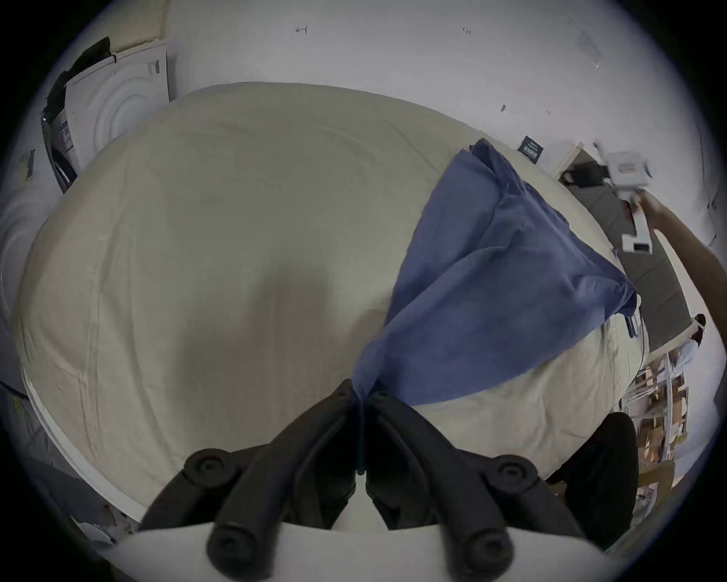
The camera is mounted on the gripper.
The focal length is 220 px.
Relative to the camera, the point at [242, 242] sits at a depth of 0.150 meters.
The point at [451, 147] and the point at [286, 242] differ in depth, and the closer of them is the point at [286, 242].
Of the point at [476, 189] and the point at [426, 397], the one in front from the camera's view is the point at [426, 397].
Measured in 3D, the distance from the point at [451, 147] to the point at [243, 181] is 0.424 meters.
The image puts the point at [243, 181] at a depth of 0.180 meters.
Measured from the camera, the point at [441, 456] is 0.050 meters away.
